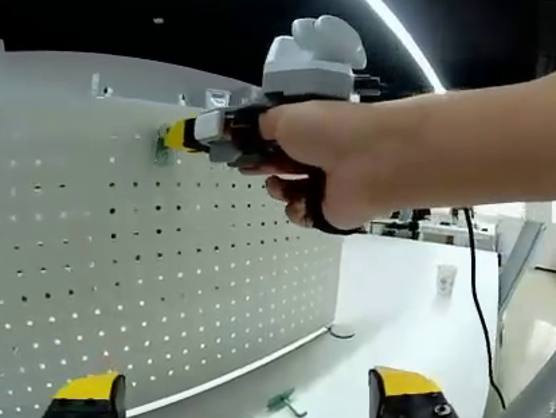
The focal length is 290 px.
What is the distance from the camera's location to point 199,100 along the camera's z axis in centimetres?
266.8

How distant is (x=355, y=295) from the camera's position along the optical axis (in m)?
0.770

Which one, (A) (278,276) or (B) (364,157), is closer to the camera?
(B) (364,157)

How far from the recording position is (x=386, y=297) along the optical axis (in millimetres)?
738

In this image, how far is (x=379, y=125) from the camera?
0.445 feet

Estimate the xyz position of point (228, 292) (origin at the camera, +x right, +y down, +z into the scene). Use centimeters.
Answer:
(-6.4, 11.0, 36.0)

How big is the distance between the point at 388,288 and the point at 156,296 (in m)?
0.743

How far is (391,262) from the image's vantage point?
1188 millimetres

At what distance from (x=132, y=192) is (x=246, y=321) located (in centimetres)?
24.3

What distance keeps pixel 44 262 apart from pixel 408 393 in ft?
0.955

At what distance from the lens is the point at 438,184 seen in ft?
0.416

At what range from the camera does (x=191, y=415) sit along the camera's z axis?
274mm

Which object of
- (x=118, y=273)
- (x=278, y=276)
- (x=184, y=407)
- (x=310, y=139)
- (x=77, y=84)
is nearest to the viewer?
(x=310, y=139)

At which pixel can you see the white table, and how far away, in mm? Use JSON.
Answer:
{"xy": [403, 317], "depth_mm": 599}

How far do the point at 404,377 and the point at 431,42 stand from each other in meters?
3.721

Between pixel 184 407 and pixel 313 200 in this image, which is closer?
pixel 313 200

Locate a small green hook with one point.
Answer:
[163,144]

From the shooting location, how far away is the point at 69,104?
8.14 inches

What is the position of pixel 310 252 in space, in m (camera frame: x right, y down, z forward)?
(0.057, 0.073, 0.486)
